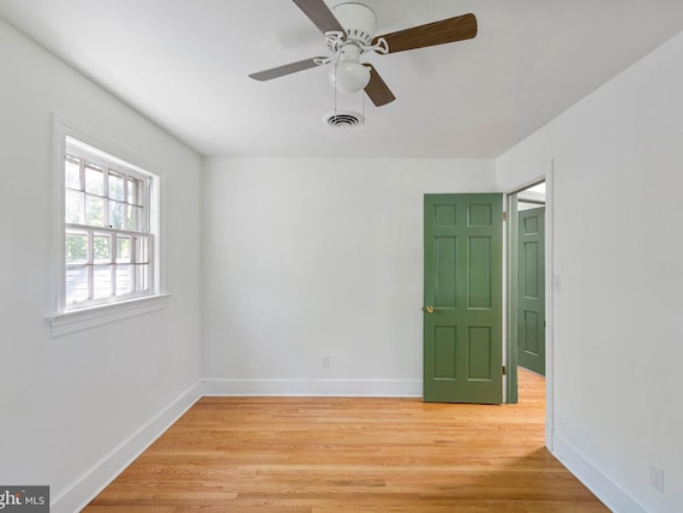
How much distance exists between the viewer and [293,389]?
11.2 ft

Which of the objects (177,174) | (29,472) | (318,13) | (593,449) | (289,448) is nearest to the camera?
(318,13)

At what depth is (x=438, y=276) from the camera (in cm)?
327

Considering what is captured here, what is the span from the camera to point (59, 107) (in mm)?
1771

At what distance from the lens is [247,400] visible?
10.8 feet

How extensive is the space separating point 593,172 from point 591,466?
1836 millimetres

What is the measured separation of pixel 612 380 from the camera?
72.7 inches

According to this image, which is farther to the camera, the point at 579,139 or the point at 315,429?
the point at 315,429

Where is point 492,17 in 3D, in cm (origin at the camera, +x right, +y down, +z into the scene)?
(65, -102, 137)

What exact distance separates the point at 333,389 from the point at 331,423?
0.59 meters

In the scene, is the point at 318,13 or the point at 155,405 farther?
the point at 155,405

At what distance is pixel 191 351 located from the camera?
3247 mm

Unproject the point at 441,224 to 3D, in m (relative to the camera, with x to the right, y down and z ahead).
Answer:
(1.00, -0.33, 3.25)

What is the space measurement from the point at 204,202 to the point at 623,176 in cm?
345

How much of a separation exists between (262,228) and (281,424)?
1.87 metres

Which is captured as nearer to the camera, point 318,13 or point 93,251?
point 318,13

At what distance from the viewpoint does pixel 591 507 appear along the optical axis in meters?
1.84

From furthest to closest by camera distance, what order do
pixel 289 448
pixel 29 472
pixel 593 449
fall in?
pixel 289 448 → pixel 593 449 → pixel 29 472

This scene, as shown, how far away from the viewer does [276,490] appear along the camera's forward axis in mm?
2006

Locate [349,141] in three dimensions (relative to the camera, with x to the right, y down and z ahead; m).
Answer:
(0.08, -1.03, 2.92)

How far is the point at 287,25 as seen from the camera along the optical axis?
1.45 m

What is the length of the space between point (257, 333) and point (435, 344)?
6.01ft

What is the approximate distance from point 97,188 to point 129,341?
1061 millimetres
